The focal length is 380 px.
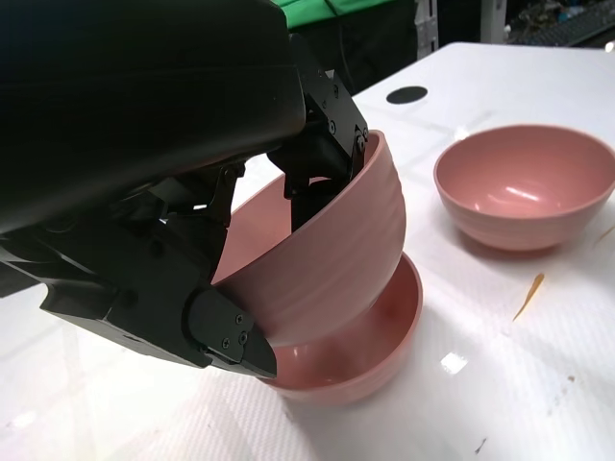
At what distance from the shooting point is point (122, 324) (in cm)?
8.3

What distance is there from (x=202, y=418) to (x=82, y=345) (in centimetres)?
15.9

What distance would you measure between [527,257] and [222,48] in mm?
281

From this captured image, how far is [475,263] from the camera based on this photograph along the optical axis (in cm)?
29.0

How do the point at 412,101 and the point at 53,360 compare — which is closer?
the point at 53,360

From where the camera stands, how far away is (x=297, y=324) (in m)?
0.141

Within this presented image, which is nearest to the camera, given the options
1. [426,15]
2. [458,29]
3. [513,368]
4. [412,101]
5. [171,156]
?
[171,156]

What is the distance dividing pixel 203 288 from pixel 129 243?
0.026m

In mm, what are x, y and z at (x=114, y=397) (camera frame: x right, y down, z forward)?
(-151, 127, 288)

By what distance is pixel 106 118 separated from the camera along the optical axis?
0.180 ft

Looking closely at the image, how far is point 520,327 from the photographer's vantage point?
0.793ft

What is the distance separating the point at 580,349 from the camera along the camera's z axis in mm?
222

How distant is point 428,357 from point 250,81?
22.1cm

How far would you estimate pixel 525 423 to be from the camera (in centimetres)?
20.1

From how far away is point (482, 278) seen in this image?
278mm

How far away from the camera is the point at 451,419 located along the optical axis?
0.698 ft

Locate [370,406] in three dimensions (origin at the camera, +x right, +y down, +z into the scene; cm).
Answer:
(3.5, 10.7, 23.1)

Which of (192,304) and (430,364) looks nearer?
(192,304)

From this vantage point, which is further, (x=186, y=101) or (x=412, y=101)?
(x=412, y=101)

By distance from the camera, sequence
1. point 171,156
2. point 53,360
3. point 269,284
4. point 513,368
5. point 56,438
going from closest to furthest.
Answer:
point 171,156
point 269,284
point 513,368
point 56,438
point 53,360

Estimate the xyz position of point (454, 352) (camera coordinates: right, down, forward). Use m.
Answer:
(0.090, 0.078, 0.242)

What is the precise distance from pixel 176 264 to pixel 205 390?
21.0 centimetres

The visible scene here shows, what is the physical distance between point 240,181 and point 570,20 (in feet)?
3.792
